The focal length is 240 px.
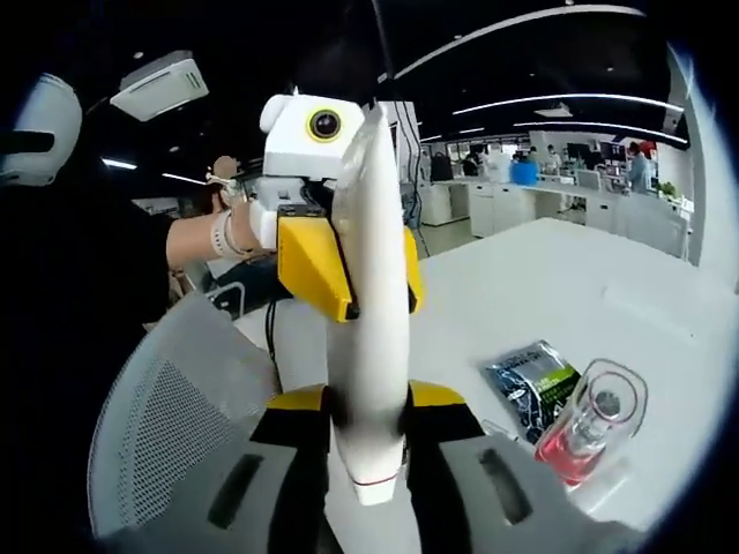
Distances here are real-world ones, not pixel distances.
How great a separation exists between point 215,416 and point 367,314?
0.228m

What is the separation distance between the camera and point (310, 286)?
8.2 centimetres

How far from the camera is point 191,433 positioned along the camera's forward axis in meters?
0.142

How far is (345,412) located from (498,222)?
9.481 ft

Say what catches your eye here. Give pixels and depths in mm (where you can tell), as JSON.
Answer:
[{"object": "clear pink-filled bottle", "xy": [587, 429]}, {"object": "white tube", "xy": [372, 312], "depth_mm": 78}, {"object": "green sachet", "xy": [529, 381], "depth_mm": 224}, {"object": "white table", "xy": [543, 277], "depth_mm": 436}]

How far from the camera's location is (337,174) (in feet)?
0.540

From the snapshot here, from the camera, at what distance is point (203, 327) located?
252 millimetres

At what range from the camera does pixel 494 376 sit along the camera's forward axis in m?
0.250

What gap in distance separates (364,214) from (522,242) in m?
0.739

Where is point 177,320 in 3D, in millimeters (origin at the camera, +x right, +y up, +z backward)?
(-221, -51, -216)

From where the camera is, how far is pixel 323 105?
13.5cm

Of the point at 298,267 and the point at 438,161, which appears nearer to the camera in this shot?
the point at 298,267

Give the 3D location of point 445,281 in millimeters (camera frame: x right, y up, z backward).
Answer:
(168, -10, -512)

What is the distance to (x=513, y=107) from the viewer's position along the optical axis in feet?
11.575

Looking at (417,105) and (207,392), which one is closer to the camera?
(207,392)

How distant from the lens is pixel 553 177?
3.417m

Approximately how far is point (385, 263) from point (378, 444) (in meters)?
0.077

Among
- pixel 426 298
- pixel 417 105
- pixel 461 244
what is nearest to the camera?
pixel 426 298
